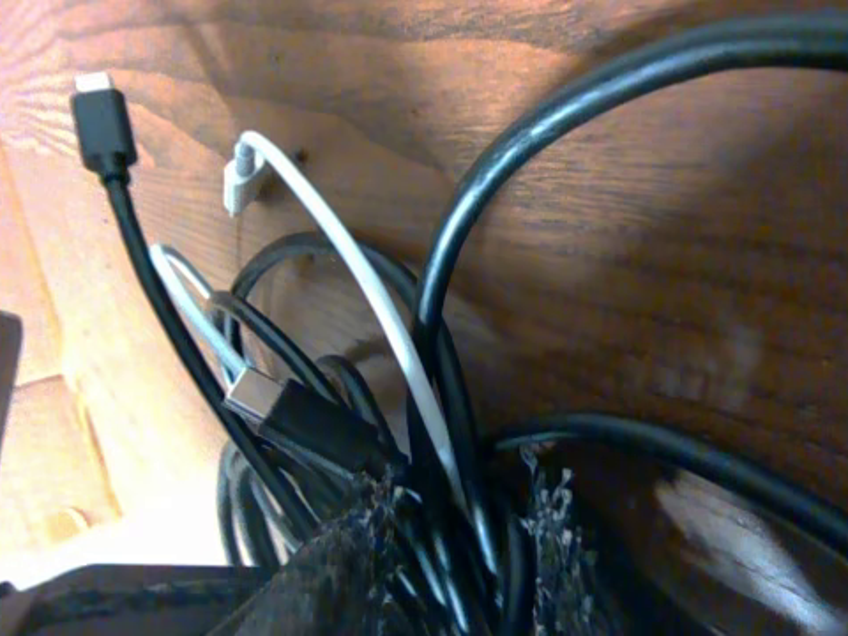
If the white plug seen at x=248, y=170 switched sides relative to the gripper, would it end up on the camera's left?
No

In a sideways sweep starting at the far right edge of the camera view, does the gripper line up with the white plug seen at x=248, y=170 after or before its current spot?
After

